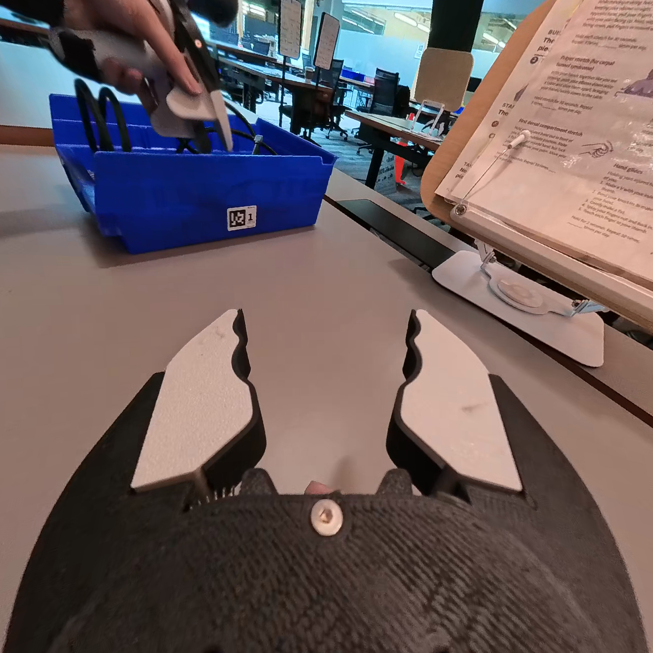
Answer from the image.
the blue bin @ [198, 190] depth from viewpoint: 29.3cm
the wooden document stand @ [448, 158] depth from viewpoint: 32.4cm
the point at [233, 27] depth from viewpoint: 402.6cm
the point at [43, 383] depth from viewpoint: 18.4cm
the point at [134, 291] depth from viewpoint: 26.2cm
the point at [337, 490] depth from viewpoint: 17.3cm
